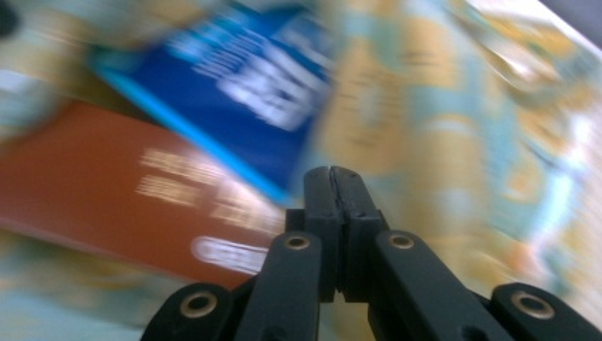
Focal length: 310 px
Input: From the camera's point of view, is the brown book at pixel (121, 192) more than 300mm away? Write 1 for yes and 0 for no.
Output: 0
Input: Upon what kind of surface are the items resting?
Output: They are resting on a patterned fabric in yellow and pale blue tones.
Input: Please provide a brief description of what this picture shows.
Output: The picture shows a black gripper in front of two blurry, flat rectangular items, one brown and one blue, lying on patterned fabric.
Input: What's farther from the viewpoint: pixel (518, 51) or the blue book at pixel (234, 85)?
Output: Pixel (518, 51).
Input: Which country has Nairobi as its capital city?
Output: Kenya
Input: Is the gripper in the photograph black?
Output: Yes, the gripper is black.
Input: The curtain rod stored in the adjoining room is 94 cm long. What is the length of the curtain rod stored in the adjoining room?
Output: 94 cm
